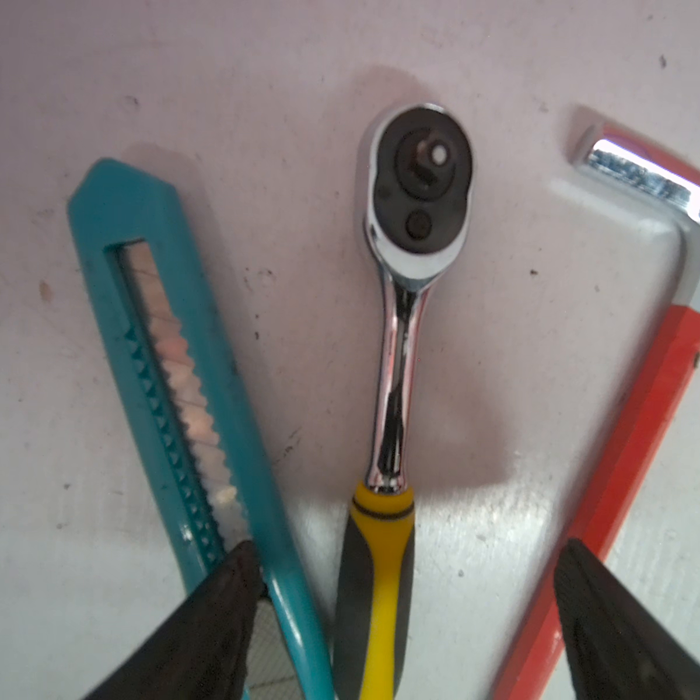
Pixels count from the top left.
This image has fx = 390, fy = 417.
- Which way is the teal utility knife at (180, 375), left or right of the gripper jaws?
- Left
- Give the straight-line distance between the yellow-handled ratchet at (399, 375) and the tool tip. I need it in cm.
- 4.4 cm
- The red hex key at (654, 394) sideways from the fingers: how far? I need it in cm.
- 6.8 cm right
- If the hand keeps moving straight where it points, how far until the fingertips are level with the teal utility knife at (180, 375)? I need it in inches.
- 1.0 in
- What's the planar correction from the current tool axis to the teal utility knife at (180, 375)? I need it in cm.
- 5.7 cm left, then 3.6 cm up
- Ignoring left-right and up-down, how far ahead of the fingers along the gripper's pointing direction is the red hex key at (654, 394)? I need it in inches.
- 1.0 in
